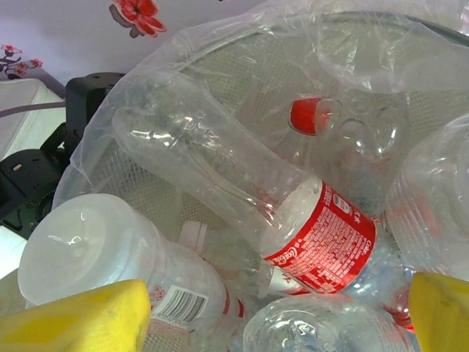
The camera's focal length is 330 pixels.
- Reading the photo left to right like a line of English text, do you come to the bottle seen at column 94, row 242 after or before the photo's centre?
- before
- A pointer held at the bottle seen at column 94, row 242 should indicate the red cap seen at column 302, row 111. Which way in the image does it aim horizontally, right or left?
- right
